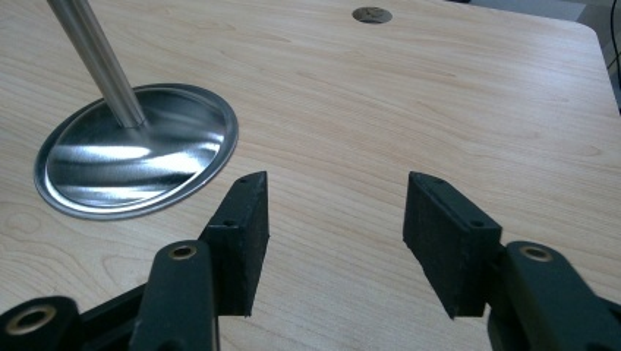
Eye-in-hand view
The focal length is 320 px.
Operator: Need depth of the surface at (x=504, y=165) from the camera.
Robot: About 23.2 centimetres.
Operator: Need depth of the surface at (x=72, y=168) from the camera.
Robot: About 22.1 centimetres.
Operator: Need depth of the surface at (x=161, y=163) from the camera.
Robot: About 22.3 centimetres.
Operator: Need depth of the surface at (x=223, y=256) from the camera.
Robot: About 7.3 centimetres.
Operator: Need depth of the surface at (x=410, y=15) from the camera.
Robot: About 39.4 centimetres.
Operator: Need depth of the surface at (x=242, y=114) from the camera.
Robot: About 26.8 centimetres.
